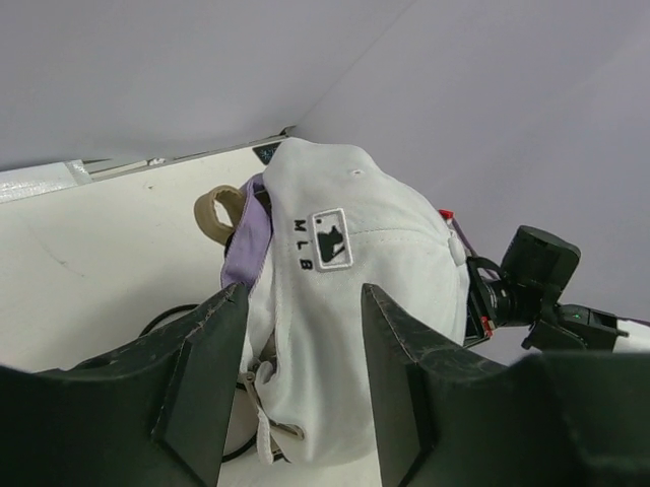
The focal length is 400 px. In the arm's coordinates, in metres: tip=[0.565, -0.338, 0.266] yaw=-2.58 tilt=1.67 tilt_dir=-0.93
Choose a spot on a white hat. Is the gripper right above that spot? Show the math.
White hat: pixel (350, 227)
Where the gripper would land: (94, 458)
Error right in the image ≈ 0.022 m
Error up in the image ≈ 0.048 m
Image right, in the arm's axes = (cos(yaw), sin(yaw)) = (cos(-2.58), sin(-2.58)) = (-0.846, -0.533)
Image up, in the arm's axes = (-sin(yaw), cos(yaw)) = (0.533, -0.846)
Move = error right · image right + error up · image up = 0.022 · (-0.846, -0.533) + 0.048 · (0.533, -0.846) = (0.007, -0.052) m
Target = tip + move = (0.565, -0.338) + (0.007, -0.052) = (0.572, -0.390) m
Length of the move = √(0.007² + (-0.052)²) = 0.052 m
Lined up (within 0.02 m)? 0.052 ≥ 0.02, so no
